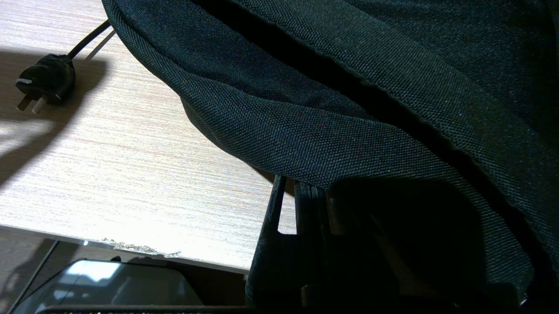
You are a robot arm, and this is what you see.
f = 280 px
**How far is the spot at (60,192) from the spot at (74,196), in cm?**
1.1 cm

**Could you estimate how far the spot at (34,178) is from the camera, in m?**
0.201 m

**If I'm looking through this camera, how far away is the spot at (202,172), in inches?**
8.4 in

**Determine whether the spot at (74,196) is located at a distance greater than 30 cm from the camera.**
nope

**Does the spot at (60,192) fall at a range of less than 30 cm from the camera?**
yep

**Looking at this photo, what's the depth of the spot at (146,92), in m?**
0.227 m

